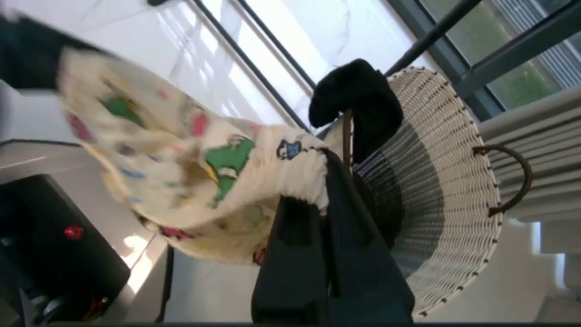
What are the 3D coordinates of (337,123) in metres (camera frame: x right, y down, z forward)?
(0.095, -0.079, 0.582)

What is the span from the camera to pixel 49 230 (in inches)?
20.78

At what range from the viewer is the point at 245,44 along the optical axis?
104.3 cm

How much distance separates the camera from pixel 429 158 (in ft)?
2.495

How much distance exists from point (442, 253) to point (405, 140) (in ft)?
1.026

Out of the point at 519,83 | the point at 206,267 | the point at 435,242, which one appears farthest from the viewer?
the point at 519,83

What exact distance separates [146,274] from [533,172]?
1.257m

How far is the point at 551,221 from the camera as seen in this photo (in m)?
1.133

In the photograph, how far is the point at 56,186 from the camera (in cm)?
53.8

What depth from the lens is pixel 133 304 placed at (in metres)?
0.525

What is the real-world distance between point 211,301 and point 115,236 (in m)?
0.370

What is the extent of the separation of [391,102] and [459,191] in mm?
316

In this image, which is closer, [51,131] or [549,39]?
[51,131]

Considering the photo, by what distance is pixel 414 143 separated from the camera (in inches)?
31.23

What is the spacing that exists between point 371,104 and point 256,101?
54.1cm

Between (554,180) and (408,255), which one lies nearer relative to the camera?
(408,255)

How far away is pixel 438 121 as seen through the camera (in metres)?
0.713

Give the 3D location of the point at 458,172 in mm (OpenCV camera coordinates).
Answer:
(398, 20, 684)

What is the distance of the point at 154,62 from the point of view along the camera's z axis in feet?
3.005

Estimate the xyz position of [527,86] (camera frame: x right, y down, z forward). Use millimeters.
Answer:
(928, -300, 1125)

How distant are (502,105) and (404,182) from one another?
74.8 centimetres

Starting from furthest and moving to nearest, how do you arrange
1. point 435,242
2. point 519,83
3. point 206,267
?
point 519,83
point 206,267
point 435,242
